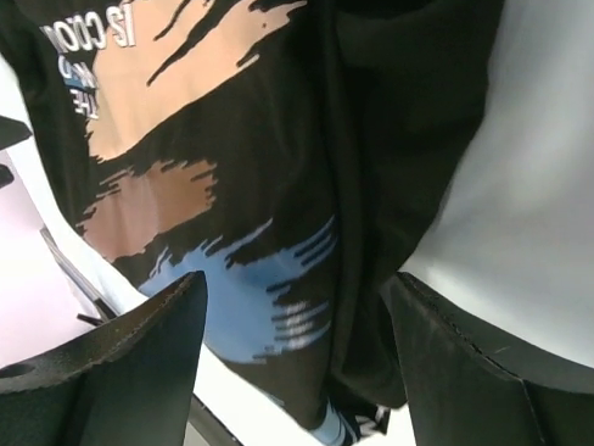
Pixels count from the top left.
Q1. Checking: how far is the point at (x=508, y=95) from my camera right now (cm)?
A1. 11.4 cm

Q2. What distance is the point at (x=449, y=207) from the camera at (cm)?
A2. 14.3 cm

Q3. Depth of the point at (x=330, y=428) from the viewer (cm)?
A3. 17.3 cm

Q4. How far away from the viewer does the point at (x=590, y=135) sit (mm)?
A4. 104 mm

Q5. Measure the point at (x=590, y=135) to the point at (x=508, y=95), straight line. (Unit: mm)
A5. 21 mm

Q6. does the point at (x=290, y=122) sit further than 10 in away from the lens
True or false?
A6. false

